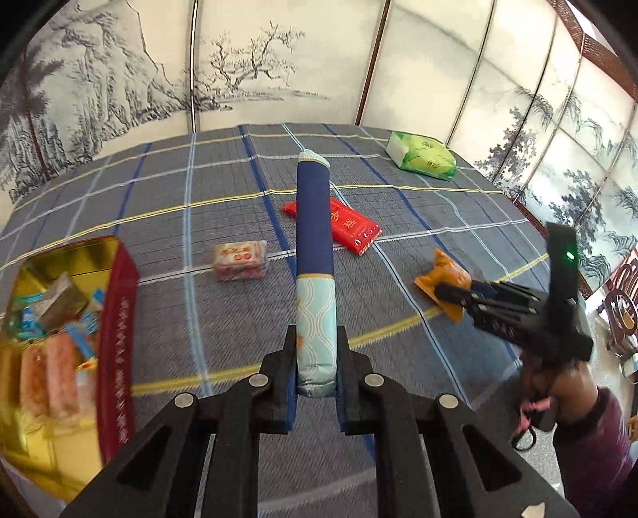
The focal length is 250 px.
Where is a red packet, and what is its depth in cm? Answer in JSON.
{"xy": [353, 229], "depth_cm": 27.4}
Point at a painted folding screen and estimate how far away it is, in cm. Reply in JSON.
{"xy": [247, 72], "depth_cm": 45.2}
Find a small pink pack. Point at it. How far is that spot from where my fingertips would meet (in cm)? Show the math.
Where the fingertips would meet: at (317, 334), depth ≈ 13.1 cm
Small pink pack: at (239, 261), depth ≈ 20.7 cm
Ahead = object depth − fingertip depth = 20.7 − 13.1 = 7.6 cm
Right of the fingertips ≈ -6.8 cm
Down from the fingertips ≈ -4.3 cm
Straight-line distance = √(ahead² + right² + down²) = √(7.6² + (-6.8)² + (-4.3)²) = 11.1 cm
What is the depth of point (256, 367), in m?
0.176
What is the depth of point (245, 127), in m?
0.452
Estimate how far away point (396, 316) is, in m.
0.225
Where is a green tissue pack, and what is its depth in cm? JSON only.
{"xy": [422, 154], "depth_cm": 40.4}
